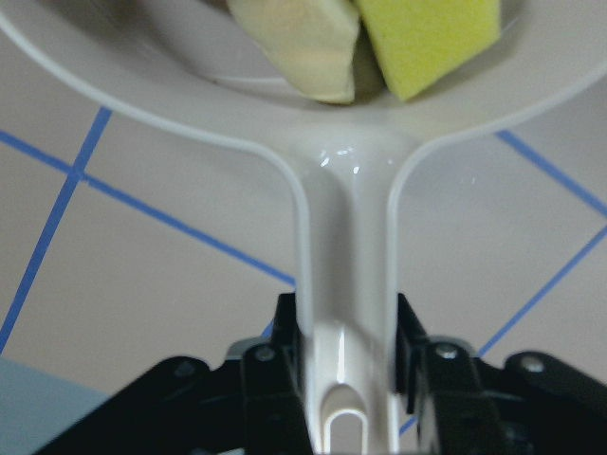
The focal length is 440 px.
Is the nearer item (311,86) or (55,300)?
(311,86)

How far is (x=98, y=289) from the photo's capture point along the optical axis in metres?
0.42

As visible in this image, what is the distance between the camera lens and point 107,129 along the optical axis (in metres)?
0.37

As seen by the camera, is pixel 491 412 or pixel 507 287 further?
pixel 507 287

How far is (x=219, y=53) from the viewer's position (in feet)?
0.70

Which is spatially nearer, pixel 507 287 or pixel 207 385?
pixel 207 385

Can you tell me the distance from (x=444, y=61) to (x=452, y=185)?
9.86 inches

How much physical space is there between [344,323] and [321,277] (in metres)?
0.02

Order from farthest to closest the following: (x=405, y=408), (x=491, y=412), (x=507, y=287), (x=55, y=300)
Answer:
(x=507, y=287)
(x=55, y=300)
(x=405, y=408)
(x=491, y=412)

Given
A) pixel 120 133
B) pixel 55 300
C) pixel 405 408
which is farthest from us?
pixel 55 300

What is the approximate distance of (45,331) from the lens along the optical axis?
428mm

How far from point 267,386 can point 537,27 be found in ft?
0.53

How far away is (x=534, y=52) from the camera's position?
158mm

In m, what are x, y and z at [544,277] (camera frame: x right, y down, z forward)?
(0.245, 0.052, 0.452)

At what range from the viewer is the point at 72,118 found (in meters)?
0.36

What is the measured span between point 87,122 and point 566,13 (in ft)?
1.13

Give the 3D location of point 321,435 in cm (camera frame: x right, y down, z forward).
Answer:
(0.4, 6.8, 14.2)

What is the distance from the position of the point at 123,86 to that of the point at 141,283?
0.31 metres

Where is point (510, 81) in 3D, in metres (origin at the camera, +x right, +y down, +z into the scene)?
(0.072, -0.051, 0.155)

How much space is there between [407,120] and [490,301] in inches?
14.03

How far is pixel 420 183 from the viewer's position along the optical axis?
406 millimetres

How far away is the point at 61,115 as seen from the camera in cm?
36.0

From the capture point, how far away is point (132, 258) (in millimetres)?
408
